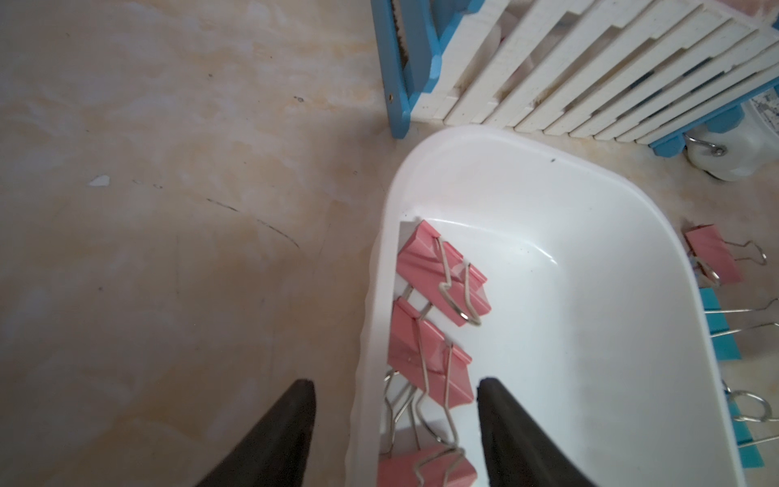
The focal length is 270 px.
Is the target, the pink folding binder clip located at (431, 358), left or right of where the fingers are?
Right.

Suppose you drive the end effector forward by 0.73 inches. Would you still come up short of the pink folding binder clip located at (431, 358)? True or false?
True.

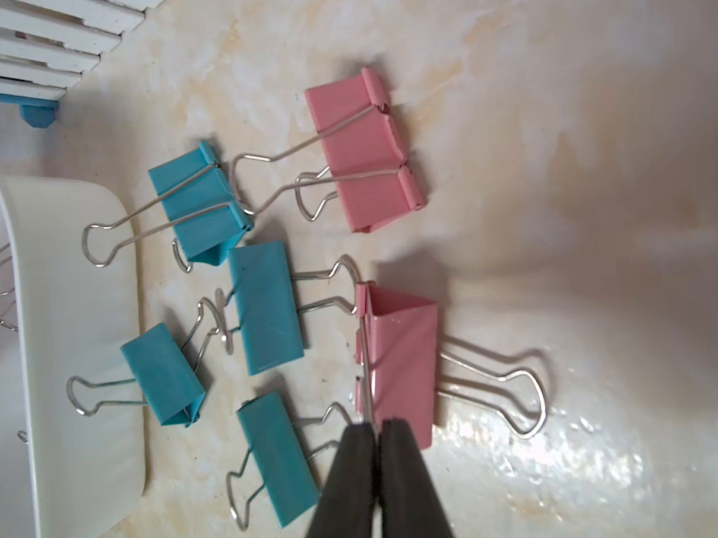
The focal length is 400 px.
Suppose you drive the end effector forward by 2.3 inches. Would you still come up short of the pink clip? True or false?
False.

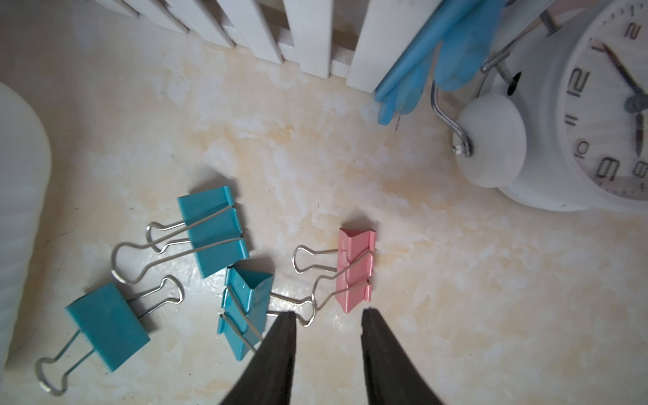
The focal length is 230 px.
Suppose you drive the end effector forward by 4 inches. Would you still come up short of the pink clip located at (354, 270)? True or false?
False.

